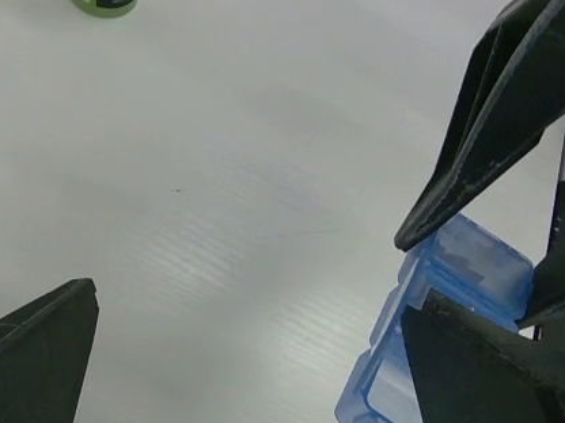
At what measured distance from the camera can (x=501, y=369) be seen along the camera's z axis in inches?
3.65

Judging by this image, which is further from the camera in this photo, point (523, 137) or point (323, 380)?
point (323, 380)

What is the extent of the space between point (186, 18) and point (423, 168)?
8.13 inches

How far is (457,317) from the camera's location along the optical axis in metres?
0.117

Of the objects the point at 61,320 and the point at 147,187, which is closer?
the point at 61,320

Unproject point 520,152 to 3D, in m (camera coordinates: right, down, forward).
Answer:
(0.062, -0.015, 0.143)

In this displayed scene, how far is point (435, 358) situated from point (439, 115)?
343 millimetres

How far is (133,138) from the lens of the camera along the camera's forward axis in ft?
1.088

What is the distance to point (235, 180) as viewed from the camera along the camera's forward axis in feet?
1.137

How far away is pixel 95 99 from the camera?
1.089 ft

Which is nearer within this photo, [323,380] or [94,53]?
[323,380]

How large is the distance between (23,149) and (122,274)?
0.095 meters

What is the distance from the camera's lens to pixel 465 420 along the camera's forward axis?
107 millimetres

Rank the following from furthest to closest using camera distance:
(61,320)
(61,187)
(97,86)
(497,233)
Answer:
(497,233) > (97,86) > (61,187) > (61,320)

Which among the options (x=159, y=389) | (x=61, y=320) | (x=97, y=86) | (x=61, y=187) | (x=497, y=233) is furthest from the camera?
(x=497, y=233)

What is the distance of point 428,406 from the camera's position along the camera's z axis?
0.128m

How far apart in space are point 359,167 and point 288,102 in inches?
2.72

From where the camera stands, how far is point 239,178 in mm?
348

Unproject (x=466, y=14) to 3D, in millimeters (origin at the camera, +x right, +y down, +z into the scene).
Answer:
(165, -178, 496)

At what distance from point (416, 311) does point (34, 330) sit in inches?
3.61

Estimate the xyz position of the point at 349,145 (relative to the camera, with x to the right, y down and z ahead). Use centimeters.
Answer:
(4.8, -4.8, 39.2)

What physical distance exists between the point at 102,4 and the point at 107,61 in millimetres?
38

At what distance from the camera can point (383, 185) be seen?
39.0 centimetres
